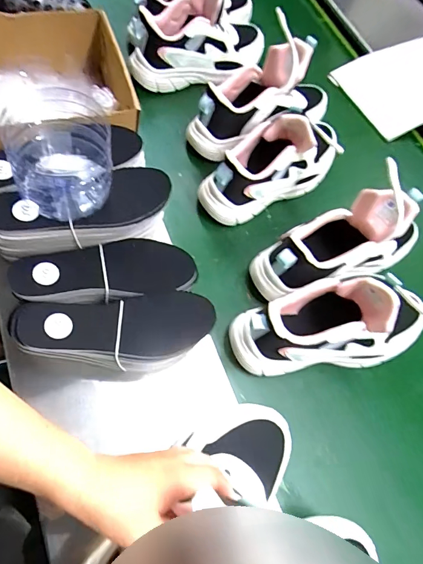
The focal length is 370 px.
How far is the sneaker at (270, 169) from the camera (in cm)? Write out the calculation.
Opposite edges: (211, 217), (327, 124)
Physical span across the view ~ 22.3 cm
Span in the image = sqrt((327 - 211)**2 + (217 - 124)**2) = 149 px
Depth = focal length * physical span / span in the image = 370 * 22.3 / 149 = 55.4 cm
